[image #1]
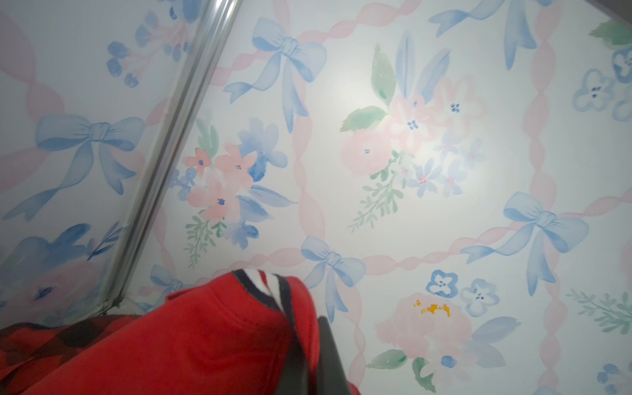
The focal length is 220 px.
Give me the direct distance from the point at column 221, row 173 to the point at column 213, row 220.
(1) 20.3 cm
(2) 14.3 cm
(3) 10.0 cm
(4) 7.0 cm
(3)
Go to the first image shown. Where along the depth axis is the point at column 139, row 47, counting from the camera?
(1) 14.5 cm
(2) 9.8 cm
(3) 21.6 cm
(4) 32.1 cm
(4)
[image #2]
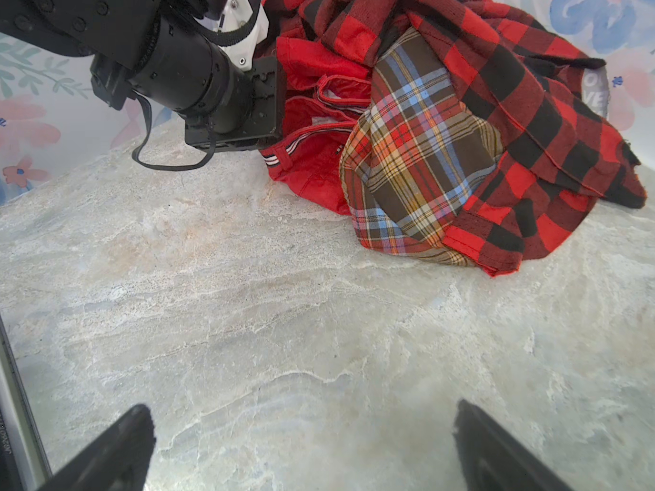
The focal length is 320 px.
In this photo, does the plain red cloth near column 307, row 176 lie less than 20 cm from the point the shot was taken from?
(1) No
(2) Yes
(1)
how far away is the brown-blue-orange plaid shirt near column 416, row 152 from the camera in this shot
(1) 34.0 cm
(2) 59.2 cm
(1)
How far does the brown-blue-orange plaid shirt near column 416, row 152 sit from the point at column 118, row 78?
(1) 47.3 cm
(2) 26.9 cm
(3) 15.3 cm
(2)
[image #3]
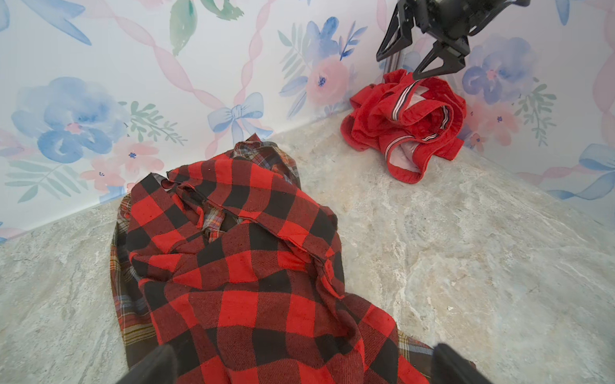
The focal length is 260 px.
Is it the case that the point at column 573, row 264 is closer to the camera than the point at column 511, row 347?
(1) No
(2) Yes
(1)
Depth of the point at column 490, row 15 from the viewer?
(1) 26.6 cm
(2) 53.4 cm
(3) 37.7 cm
(3)
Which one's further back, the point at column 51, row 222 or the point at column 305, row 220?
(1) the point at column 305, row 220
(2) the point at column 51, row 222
(2)
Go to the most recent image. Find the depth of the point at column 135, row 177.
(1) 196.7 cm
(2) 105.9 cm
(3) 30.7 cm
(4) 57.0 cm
(4)
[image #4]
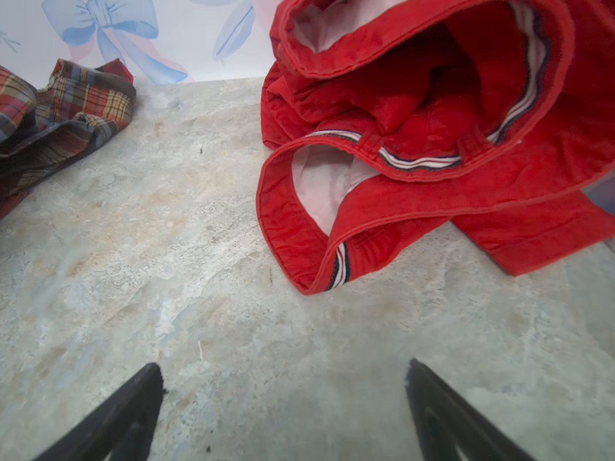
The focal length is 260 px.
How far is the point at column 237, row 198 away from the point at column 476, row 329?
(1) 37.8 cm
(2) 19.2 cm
(2)
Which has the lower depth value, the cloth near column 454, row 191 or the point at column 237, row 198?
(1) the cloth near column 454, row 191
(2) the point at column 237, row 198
(1)
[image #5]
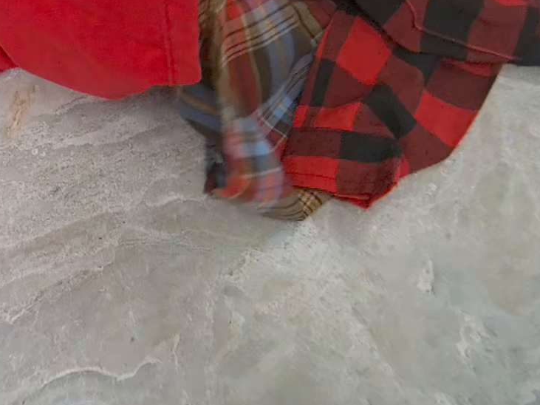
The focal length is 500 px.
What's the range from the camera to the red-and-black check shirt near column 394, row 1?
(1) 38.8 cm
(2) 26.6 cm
(1)
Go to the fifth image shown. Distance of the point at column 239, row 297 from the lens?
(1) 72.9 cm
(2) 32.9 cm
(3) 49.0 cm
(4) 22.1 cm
(2)
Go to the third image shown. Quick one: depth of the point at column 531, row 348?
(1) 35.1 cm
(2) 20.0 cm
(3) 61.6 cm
(1)
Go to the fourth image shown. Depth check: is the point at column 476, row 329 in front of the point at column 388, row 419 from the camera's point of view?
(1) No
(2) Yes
(1)
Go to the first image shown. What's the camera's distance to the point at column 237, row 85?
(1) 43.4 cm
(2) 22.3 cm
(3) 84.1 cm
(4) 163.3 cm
(1)
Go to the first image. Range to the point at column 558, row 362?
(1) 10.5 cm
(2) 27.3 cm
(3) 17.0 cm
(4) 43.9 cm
(4)
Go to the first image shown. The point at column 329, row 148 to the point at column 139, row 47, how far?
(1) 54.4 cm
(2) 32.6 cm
(2)
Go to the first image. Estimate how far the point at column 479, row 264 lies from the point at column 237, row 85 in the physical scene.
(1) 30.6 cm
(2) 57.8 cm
(2)
